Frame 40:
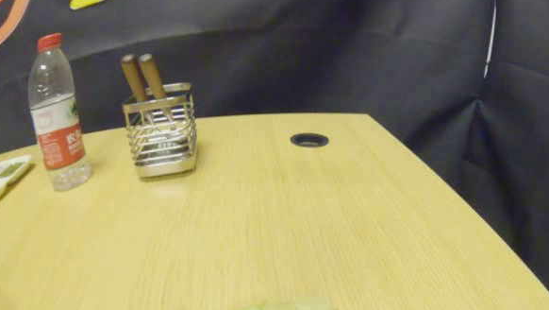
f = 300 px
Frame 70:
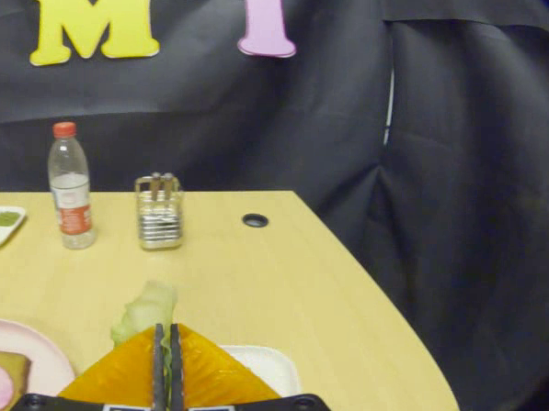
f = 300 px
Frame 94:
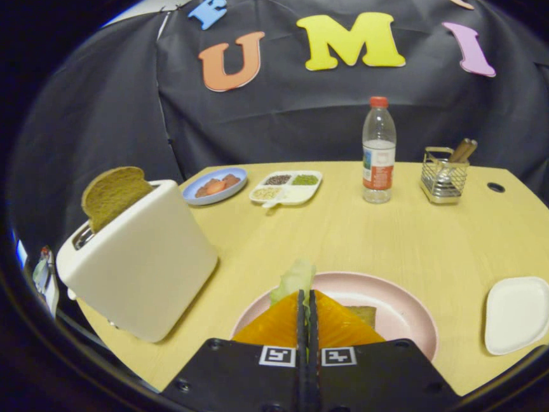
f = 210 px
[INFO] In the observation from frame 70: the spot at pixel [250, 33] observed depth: 68.1 cm
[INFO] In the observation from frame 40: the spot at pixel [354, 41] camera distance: 66.8 cm
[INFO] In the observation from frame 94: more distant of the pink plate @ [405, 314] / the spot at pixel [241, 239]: the spot at pixel [241, 239]
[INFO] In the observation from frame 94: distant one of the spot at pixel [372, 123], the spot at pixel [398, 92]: the spot at pixel [398, 92]
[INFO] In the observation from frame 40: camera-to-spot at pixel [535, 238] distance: 46.5 cm
